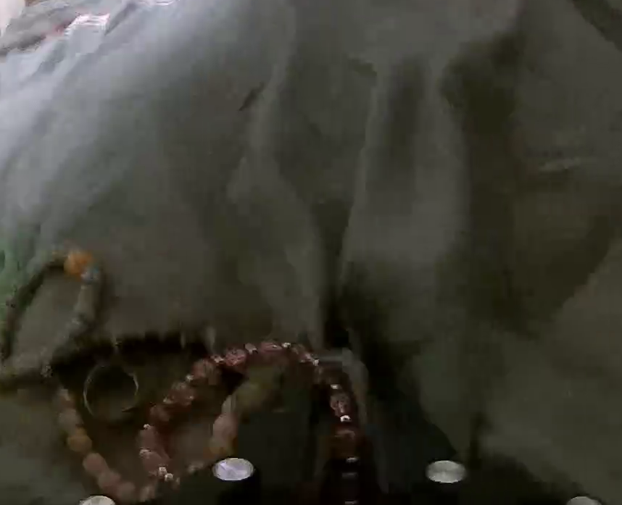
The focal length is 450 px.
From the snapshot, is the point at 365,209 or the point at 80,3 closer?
the point at 365,209

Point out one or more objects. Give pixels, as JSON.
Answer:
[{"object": "dark red bead bracelet", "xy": [342, 431]}]

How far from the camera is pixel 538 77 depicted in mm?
189

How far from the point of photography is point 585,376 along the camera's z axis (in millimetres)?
97

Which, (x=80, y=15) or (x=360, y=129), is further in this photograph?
(x=80, y=15)

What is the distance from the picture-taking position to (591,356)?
0.10m

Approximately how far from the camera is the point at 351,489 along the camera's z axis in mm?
94

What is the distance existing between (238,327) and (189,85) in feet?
0.57

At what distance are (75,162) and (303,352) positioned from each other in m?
0.17

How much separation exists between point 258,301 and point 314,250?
0.03 metres

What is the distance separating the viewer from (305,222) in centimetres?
15.9

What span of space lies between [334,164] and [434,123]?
0.137 feet

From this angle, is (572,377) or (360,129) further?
(360,129)

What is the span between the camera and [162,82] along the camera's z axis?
0.26m

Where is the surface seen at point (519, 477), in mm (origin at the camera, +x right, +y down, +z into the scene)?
(48, 52, 86)

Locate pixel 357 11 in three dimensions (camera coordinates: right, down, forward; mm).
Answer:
(30, -171, 285)

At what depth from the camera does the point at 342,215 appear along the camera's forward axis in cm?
15.7

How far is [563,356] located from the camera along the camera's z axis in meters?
0.10
